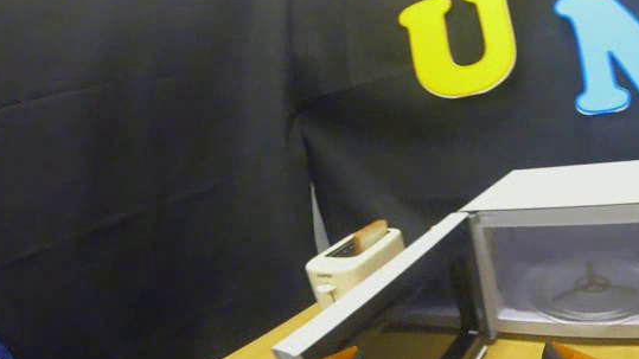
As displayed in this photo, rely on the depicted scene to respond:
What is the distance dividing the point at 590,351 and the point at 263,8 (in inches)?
52.91

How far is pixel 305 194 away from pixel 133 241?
0.565 metres

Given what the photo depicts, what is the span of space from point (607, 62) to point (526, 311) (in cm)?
55.3

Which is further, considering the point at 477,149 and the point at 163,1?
the point at 163,1

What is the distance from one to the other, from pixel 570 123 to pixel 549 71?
134 mm

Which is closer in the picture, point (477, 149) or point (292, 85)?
point (477, 149)

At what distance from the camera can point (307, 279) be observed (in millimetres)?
1206

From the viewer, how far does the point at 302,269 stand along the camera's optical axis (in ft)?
3.941

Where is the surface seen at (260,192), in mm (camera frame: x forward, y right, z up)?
(1149, -178, -42)

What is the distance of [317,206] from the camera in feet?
4.193

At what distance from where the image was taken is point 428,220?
3.187 feet

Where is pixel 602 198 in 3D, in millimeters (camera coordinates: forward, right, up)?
(364, 325, -23)

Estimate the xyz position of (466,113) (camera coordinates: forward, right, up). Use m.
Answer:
(0.832, 0.328, 0.179)

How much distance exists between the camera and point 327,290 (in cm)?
65.0

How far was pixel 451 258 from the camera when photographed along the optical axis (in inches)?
16.48

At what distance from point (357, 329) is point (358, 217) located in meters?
0.869

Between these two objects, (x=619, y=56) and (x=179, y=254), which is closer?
(x=619, y=56)

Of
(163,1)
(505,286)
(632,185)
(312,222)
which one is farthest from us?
(312,222)

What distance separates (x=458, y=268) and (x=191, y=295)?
79.5 cm

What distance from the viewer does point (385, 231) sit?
2.447 feet

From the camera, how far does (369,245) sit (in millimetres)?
699

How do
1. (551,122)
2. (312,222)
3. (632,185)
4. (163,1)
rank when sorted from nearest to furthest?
(632,185) < (551,122) < (163,1) < (312,222)

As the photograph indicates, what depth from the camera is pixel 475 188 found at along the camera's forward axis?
84.9 centimetres
